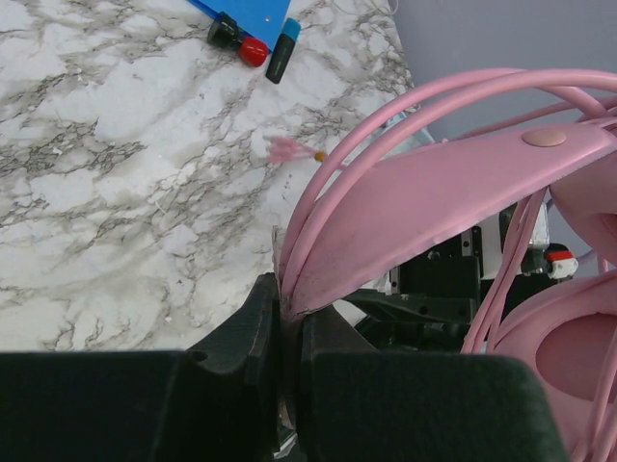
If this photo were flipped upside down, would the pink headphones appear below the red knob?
no

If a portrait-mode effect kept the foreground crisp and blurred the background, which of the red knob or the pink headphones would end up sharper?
the pink headphones

